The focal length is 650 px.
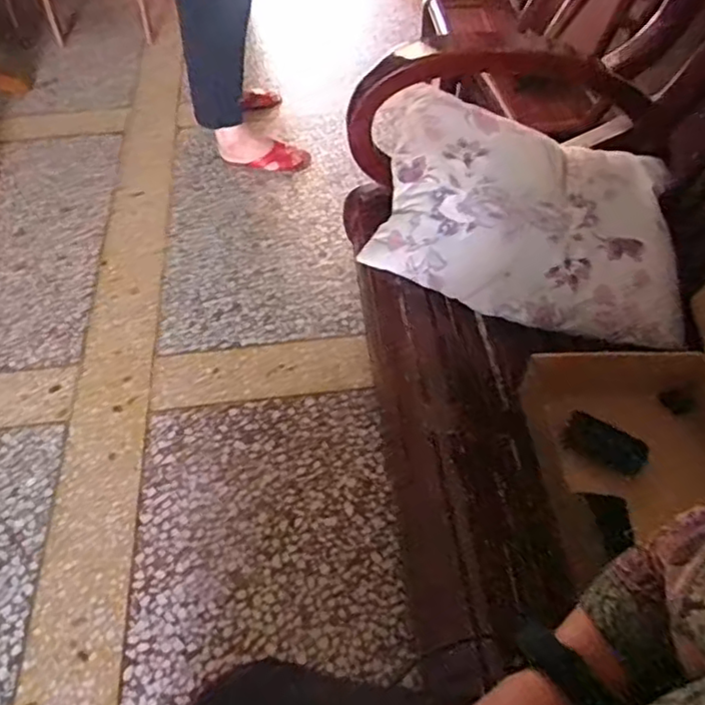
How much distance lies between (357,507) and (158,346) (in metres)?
0.563

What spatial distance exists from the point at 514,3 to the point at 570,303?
1.134 meters

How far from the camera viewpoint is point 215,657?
3.286ft

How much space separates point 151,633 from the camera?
101.8 centimetres

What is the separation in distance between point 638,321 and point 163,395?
902 millimetres

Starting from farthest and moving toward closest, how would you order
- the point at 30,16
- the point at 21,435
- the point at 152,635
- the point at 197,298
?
the point at 30,16 > the point at 197,298 > the point at 21,435 > the point at 152,635

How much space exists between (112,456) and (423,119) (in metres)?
0.840

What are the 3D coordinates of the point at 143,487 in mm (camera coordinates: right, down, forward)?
(-383, 247, 1186)

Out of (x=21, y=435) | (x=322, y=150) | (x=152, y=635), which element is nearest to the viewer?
(x=152, y=635)

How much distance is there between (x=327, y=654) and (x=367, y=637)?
6.6 centimetres

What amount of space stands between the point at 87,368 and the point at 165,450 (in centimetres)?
27.8

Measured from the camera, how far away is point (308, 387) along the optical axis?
4.466 ft

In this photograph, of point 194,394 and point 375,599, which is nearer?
point 375,599

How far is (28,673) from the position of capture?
0.983m

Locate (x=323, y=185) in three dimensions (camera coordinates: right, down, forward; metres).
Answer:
(-0.078, -0.456, 1.768)

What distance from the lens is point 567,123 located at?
60.55 inches

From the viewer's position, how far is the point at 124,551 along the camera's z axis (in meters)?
1.100

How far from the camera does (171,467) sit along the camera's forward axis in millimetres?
1207

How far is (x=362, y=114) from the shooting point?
3.810ft

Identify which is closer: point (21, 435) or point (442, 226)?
point (442, 226)

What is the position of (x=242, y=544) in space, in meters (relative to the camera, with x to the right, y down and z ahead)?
(-0.190, 0.332, 1.120)

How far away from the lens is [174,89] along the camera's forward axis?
80.97 inches

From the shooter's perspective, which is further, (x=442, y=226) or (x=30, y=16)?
(x=30, y=16)
